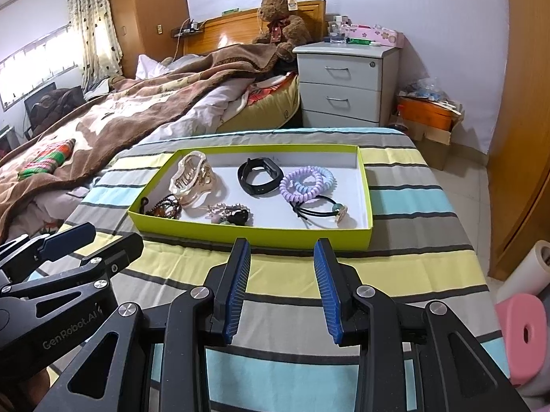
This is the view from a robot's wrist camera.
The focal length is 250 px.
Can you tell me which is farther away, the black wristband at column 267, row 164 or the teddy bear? The teddy bear.
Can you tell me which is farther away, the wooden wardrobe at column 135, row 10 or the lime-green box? The wooden wardrobe.
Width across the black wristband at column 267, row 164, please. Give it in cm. ~5.4cm.
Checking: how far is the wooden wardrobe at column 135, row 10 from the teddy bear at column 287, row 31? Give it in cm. ~155.5cm.
